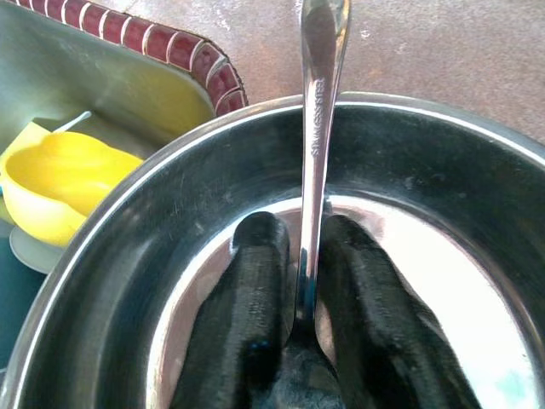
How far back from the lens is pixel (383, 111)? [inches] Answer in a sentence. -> From where the picture was taken, pixel (383, 111) is about 4.1 in away.
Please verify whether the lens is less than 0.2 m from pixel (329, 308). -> Yep
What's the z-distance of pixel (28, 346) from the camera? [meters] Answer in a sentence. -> The distance from the camera to pixel (28, 346) is 0.093 m.
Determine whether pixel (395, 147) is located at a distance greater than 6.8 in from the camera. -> Nope
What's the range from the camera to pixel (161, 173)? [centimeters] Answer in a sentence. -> The camera sees pixel (161, 173) at a depth of 11.5 cm.
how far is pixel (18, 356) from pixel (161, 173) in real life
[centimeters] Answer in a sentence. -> The vector from pixel (161, 173) to pixel (18, 356) has a length of 6.5 cm.
